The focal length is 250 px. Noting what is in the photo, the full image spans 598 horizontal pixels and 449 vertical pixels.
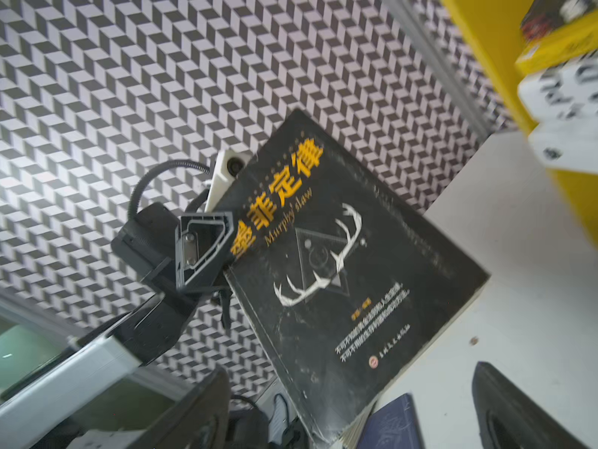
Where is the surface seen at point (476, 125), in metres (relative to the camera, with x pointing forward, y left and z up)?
(0.582, -0.441, 0.228)

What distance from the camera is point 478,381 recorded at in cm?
7.8

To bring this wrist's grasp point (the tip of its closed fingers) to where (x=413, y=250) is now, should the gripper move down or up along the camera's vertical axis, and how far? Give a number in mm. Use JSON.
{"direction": "up", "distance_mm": 38}

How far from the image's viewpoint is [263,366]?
69.4 centimetres

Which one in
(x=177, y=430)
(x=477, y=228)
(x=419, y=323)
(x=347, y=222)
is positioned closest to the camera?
(x=177, y=430)

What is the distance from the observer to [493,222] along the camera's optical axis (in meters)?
0.38

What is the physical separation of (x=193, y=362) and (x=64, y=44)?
665mm

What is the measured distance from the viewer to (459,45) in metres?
0.49

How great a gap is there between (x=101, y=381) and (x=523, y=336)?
479mm

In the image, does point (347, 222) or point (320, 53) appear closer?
point (347, 222)

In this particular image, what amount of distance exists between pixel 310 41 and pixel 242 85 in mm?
162

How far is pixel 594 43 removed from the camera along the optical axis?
0.12 meters

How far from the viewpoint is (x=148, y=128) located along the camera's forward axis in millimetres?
542

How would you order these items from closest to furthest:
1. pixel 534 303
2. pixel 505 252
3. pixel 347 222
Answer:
pixel 347 222, pixel 534 303, pixel 505 252

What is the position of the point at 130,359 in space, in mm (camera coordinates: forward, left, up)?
(299, 186, -140)

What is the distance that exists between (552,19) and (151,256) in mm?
389

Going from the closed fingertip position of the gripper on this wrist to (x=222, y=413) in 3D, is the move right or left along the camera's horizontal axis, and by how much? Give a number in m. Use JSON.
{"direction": "left", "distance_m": 0.036}

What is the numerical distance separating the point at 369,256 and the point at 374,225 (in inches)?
0.74

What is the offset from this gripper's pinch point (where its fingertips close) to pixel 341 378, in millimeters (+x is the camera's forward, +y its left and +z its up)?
(42, -13, -27)

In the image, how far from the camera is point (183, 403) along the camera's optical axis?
0.235ft

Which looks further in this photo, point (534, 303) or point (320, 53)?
point (320, 53)

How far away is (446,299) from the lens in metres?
0.12

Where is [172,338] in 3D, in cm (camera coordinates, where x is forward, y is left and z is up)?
(29.6, 13.9, -11.9)

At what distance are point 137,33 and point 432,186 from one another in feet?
2.27

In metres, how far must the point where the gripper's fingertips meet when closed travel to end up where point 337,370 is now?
0.05

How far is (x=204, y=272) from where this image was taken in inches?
8.14
